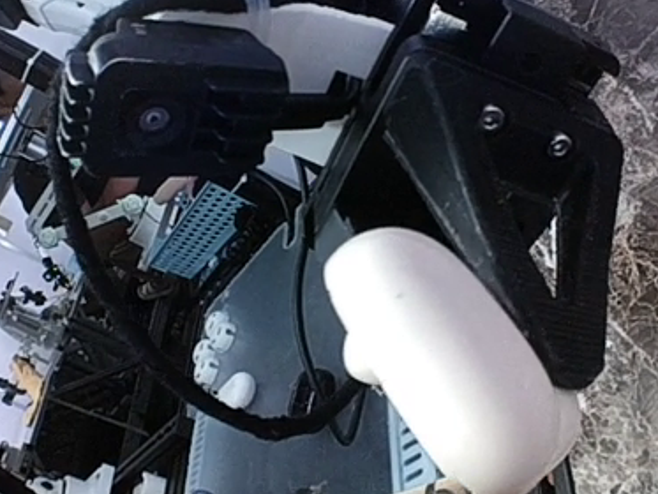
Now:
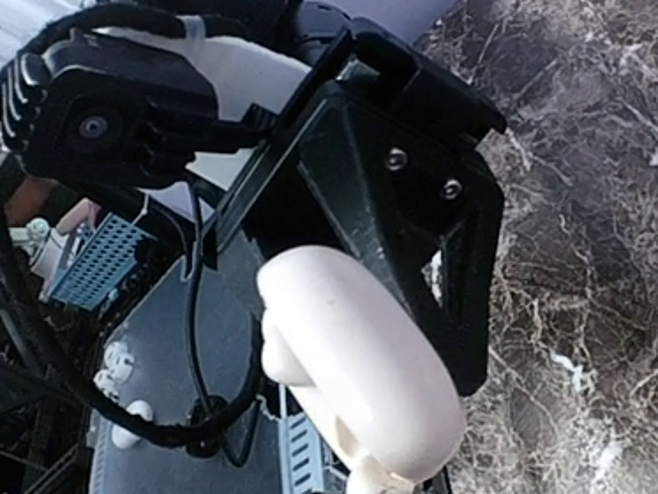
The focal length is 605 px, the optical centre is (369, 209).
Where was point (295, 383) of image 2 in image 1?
moved
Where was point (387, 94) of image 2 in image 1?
moved
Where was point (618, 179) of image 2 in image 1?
out of view
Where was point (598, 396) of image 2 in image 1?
out of view
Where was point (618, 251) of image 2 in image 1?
out of view
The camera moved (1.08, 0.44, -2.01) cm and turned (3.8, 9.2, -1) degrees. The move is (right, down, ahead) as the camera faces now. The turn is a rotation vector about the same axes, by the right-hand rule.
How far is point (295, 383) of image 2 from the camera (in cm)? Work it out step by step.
In image 1: it moved, so can't triangulate
Depth by eye ≈ 12.4 cm
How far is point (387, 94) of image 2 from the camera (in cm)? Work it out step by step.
In image 1: it moved, so can't triangulate
Depth by eye ≈ 17.9 cm
